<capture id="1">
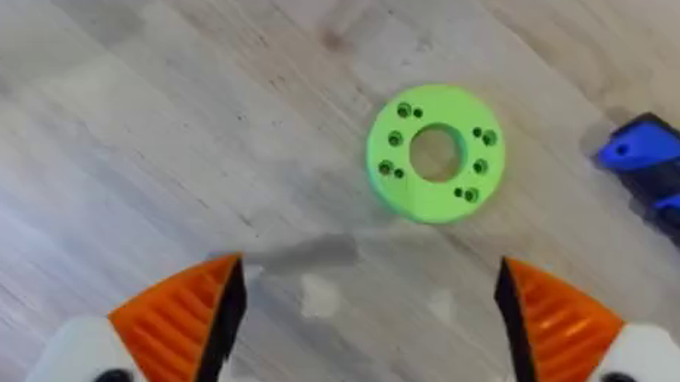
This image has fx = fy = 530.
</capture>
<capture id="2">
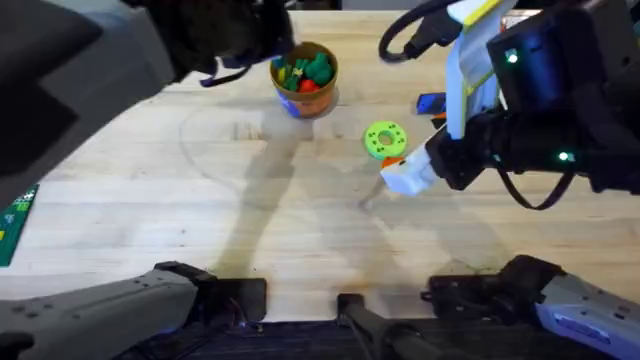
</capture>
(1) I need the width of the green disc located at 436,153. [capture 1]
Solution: About 0.087 m.
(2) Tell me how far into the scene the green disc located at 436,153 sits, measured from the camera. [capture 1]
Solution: About 0.352 m.
